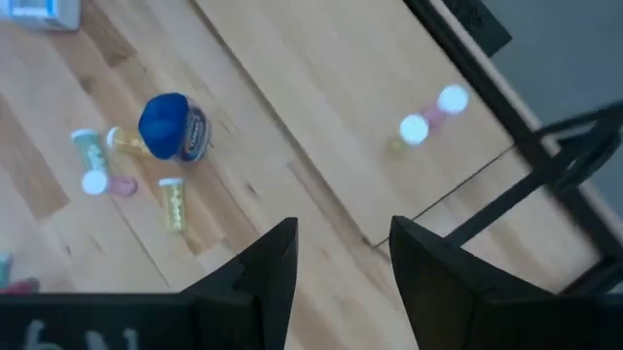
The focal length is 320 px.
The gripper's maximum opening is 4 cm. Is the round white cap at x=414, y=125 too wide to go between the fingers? no
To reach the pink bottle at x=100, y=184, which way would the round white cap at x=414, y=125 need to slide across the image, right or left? left
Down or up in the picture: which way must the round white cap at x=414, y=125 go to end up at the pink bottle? down
